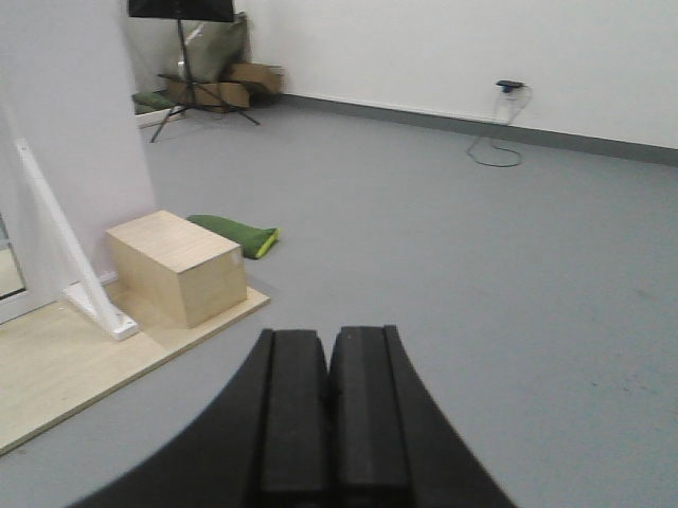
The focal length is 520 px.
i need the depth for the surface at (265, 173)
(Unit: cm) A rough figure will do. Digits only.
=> 309
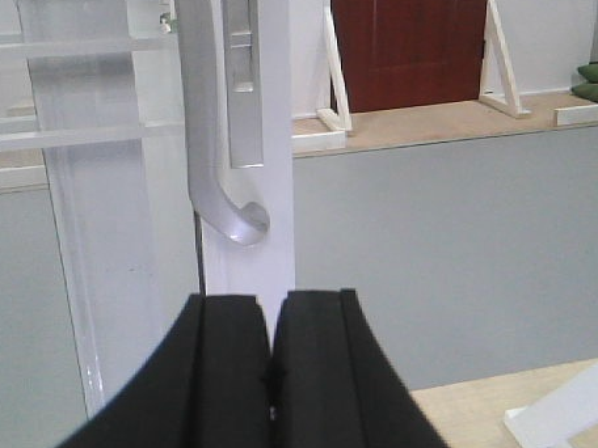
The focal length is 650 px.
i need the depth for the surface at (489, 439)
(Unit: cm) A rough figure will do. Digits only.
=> 136
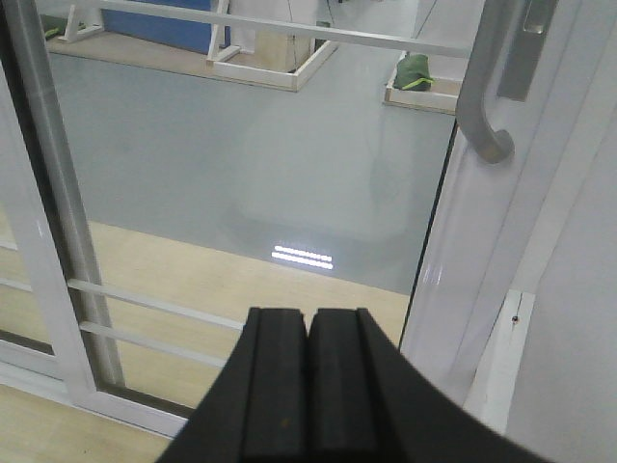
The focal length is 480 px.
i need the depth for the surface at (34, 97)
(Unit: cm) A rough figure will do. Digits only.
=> 68
